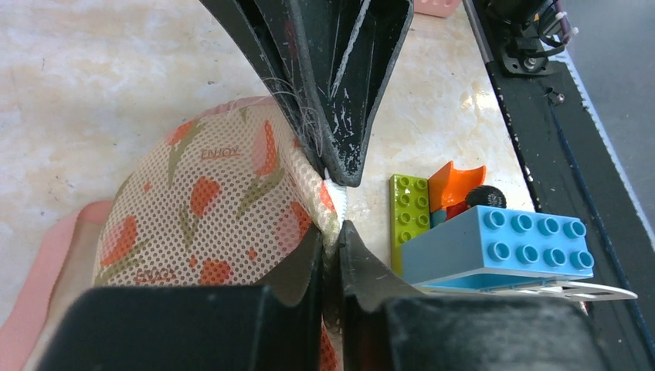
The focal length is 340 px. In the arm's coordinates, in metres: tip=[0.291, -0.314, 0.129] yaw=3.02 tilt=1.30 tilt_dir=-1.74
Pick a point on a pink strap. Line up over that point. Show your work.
Pink strap: pixel (58, 239)
Going straight down, the gripper lands at: (332, 228)
Gap right in the image ~ -0.169 m
Gap up in the image ~ 0.015 m, after correcting for the viewing angle (in raw pixels, the point is below the landing spot)
Image right, in the arm's axes = (cos(yaw), sin(yaw)) = (cos(3.02), sin(3.02)) = (-0.993, 0.121)
Image up, in the arm's axes = (-sin(yaw), cos(yaw)) = (-0.121, -0.993)
Move = gap right * image right + gap up * image up = -0.169 * (-0.993, 0.121) + 0.015 * (-0.121, -0.993) = (0.166, -0.035) m
New position = tip + move = (0.291, -0.314) + (0.166, -0.035) = (0.457, -0.349) m
Distance to move = sqrt(0.166**2 + (-0.035)**2) = 0.170 m
Lined up already (within 0.02 m)? 0.170 >= 0.02, so no
